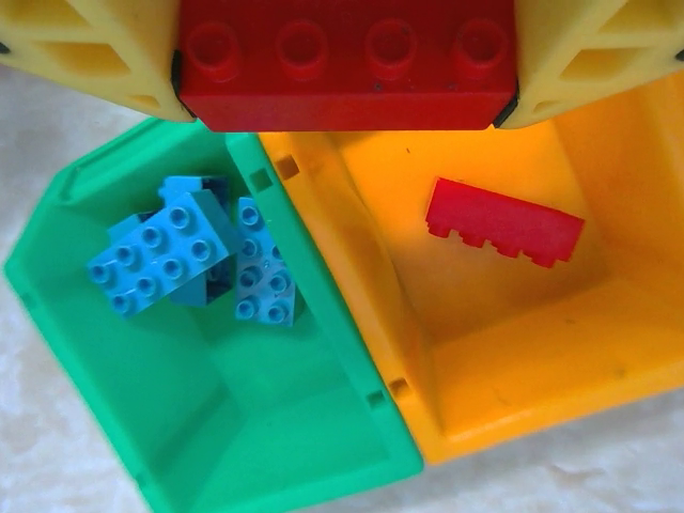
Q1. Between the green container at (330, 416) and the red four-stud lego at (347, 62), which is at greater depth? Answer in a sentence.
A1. In this photo, of the green container at (330, 416) and the red four-stud lego at (347, 62), the more distant one is the green container.

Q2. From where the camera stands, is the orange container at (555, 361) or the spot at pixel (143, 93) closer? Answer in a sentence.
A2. In the comparison between the orange container at (555, 361) and the spot at pixel (143, 93), the closer to the camera is the spot at pixel (143, 93).

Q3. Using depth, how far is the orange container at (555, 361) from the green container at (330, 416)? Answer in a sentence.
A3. The distance separating the orange container at (555, 361) and the green container at (330, 416) is roughly 4.4 inches.

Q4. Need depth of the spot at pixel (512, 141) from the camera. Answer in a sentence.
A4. Relative to the camera, the spot at pixel (512, 141) sits at a depth of 7.9 inches.

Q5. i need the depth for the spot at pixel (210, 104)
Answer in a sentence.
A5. The spot at pixel (210, 104) lies at roughly 3.1 inches from the camera.

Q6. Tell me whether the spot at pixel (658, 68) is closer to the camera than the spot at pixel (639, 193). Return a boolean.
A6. True

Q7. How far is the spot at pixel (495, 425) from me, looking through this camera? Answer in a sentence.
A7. The spot at pixel (495, 425) appears at a camera distance of 6.0 inches.

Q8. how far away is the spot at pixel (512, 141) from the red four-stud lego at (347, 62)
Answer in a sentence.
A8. Between the red four-stud lego at (347, 62) and the spot at pixel (512, 141), the distance is 6.0 inches.

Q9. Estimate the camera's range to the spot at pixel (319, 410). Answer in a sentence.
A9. The spot at pixel (319, 410) appears at a camera distance of 8.9 inches.

